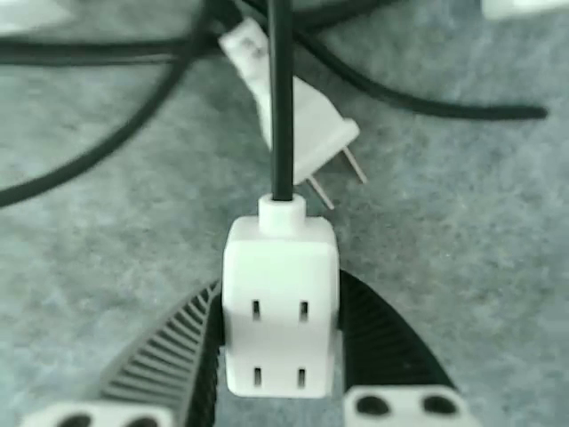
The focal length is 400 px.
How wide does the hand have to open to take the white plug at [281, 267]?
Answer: 2.9 cm
